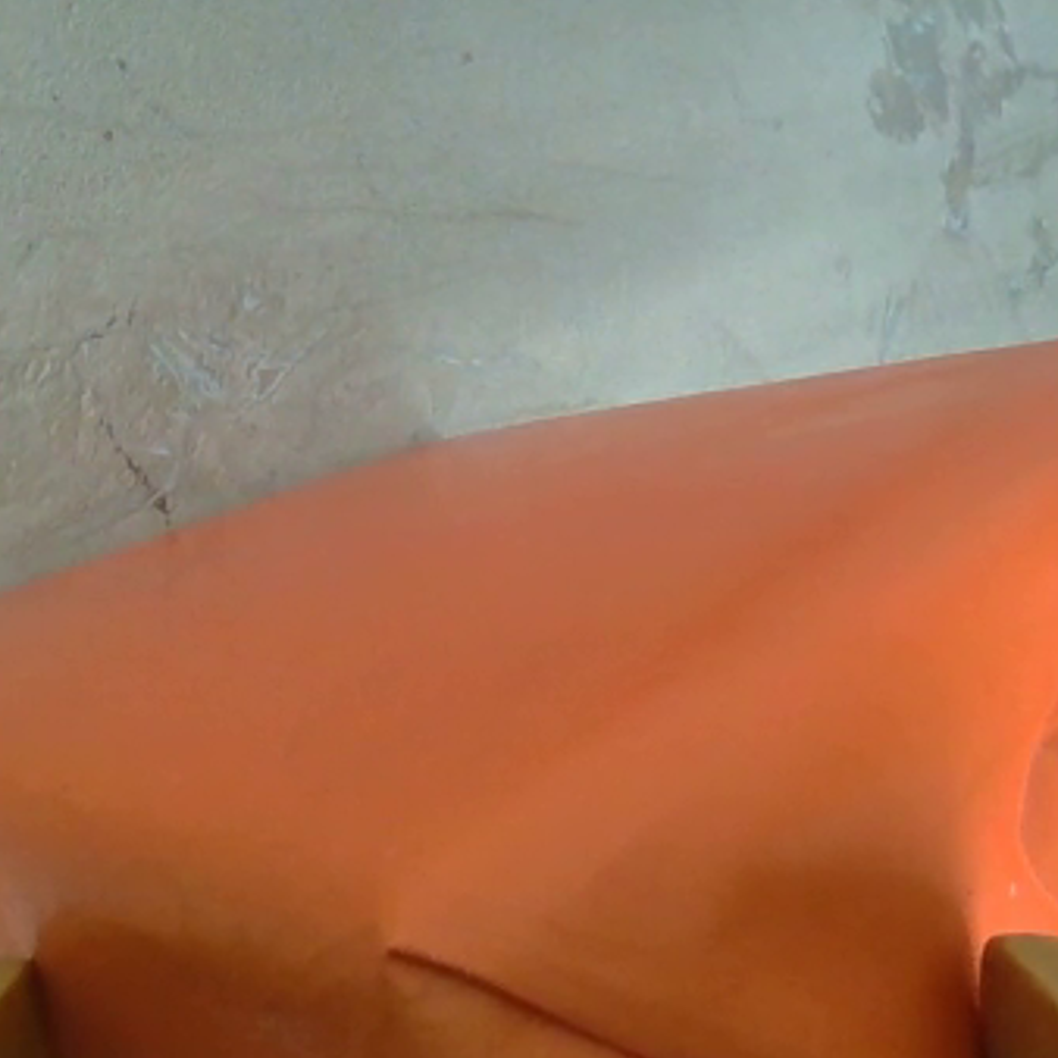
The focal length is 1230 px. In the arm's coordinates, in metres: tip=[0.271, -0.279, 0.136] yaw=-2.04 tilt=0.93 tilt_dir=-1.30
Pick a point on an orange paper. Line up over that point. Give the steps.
Orange paper: pixel (508, 834)
Where the gripper would land: (502, 1004)
Error right in the image ≈ -0.020 m
Error up in the image ≈ 0.016 m
Image right, in the arm's axes = (cos(yaw), sin(yaw)) = (cos(-2.04), sin(-2.04)) = (-0.452, -0.892)
Image up, in the arm's axes = (-sin(yaw), cos(yaw)) = (0.892, -0.452)
Move = error right · image right + error up · image up = -0.020 · (-0.452, -0.892) + 0.016 · (0.892, -0.452) = (0.023, 0.011) m
Goal = tip + move = (0.271, -0.279) + (0.023, 0.011) = (0.294, -0.268) m
Distance to move = √(0.023² + 0.011²) = 0.025 m
Lined up already (within 0.02 m)? 0.025 ≥ 0.02, so no
